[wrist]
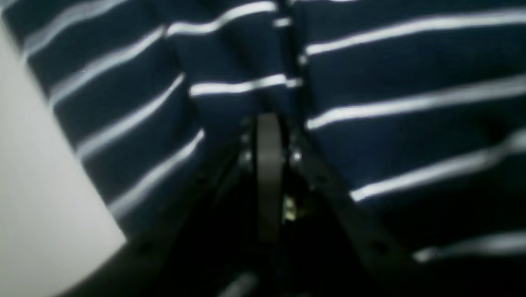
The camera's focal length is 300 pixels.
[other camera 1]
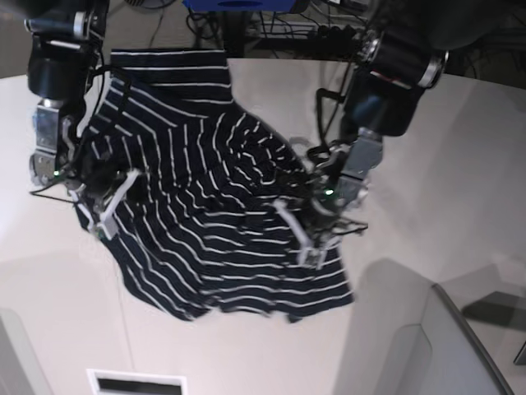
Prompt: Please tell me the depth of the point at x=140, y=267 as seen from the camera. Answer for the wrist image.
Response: 0.057 meters

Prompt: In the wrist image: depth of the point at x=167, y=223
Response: 0.069 meters

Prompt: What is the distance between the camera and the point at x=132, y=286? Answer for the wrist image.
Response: 0.053 meters

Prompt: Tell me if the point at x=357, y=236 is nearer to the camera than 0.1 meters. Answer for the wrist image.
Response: yep

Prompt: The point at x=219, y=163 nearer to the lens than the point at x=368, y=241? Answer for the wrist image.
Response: nope

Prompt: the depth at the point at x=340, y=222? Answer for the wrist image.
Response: 0.068 meters

